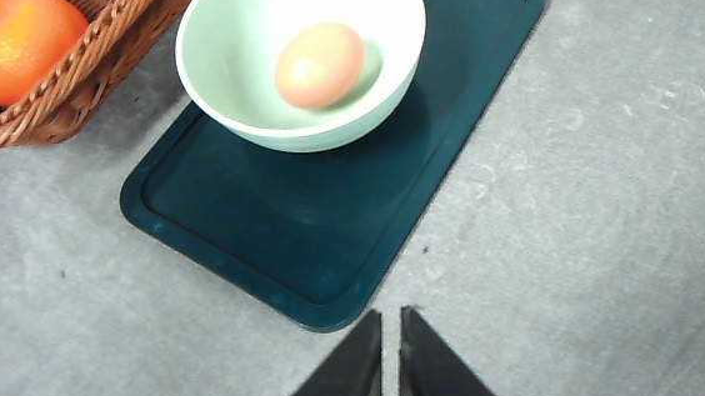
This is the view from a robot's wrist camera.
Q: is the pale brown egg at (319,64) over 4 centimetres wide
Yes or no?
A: yes
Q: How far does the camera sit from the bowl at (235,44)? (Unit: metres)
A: 0.329 metres
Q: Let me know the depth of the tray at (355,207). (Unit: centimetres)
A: 31.9 centimetres
